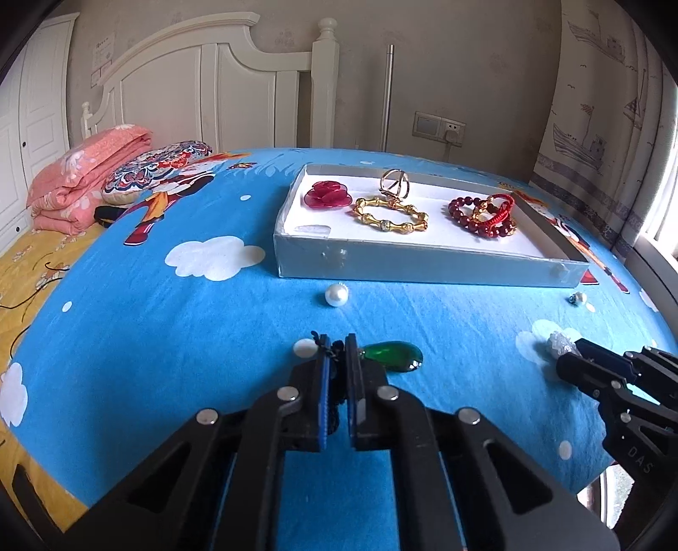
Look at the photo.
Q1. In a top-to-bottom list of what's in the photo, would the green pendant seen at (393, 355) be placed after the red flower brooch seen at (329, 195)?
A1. Yes

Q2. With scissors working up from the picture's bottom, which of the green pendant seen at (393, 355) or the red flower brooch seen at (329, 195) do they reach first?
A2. The green pendant

